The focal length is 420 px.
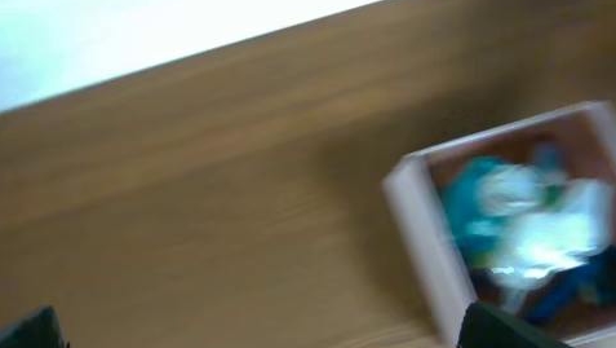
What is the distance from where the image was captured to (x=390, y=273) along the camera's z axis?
463mm

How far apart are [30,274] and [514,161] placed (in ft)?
1.865

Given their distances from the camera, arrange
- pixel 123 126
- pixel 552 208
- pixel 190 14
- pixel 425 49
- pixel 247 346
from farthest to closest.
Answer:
1. pixel 425 49
2. pixel 123 126
3. pixel 190 14
4. pixel 247 346
5. pixel 552 208

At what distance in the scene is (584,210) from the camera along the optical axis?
32.0 cm

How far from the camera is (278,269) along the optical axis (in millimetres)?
459

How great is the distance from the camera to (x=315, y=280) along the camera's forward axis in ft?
1.501

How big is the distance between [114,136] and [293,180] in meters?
0.228

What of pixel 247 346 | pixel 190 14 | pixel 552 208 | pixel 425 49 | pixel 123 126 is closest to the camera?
pixel 552 208

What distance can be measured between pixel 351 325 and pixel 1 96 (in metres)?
0.488

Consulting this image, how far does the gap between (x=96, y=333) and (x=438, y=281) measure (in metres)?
0.361

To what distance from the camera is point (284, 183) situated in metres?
0.488

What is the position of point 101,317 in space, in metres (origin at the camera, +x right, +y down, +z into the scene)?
(-0.225, 0.156, 0.435)

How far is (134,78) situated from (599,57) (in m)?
0.582

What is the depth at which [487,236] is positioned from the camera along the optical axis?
1.120 ft

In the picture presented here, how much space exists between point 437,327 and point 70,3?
0.495 metres

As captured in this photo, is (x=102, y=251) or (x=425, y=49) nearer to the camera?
(x=102, y=251)

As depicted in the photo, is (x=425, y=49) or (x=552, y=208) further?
(x=425, y=49)

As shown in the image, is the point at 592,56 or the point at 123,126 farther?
the point at 592,56

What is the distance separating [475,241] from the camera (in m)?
0.351

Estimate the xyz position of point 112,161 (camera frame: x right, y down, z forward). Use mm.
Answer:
(-236, -16, 487)

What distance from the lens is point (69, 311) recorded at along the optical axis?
0.435 m

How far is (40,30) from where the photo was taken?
15.98 inches

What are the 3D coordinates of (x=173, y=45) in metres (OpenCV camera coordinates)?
(-0.166, -0.158, 0.504)
